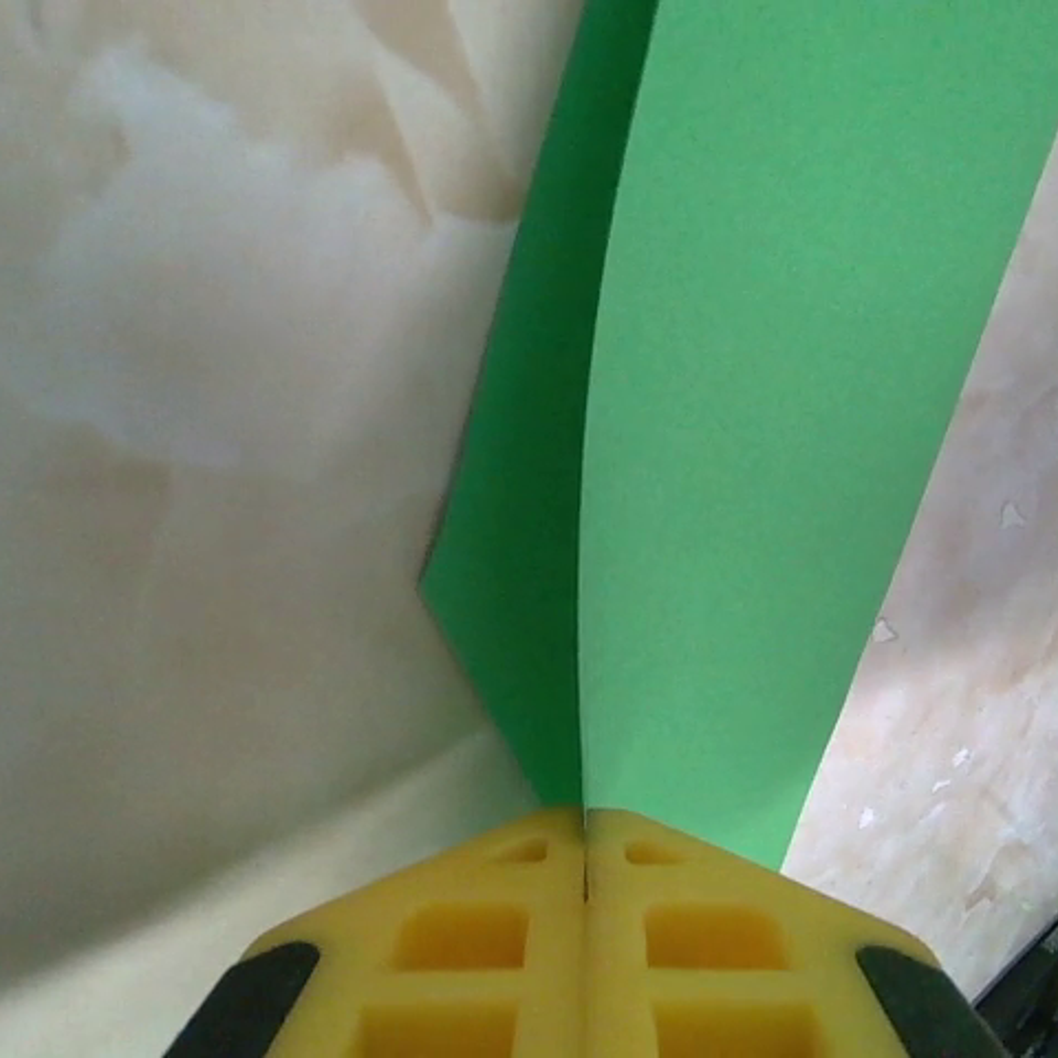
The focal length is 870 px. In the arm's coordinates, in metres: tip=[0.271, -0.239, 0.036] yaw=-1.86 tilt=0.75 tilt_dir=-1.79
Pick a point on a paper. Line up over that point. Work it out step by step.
Paper: pixel (772, 441)
Spot straight below the gripper: (463, 755)
Gap right in the image ≈ 0.044 m
Gap up in the image ≈ 0.034 m
Image right, in the arm's axes = (cos(yaw), sin(yaw)) = (cos(-1.86), sin(-1.86)) = (-0.285, -0.958)
Image up, in the arm's axes = (-sin(yaw), cos(yaw)) = (0.958, -0.285)
Move = gap right · image right + gap up · image up = 0.044 · (-0.285, -0.958) + 0.034 · (0.958, -0.285) = (0.020, -0.052) m
Goal = tip + move = (0.271, -0.239) + (0.020, -0.052) = (0.291, -0.291) m
Distance to move = √(0.020² + (-0.052)²) = 0.056 m
Lined up to begin with (within 0.02 m)? 0.056 ≥ 0.02, so no
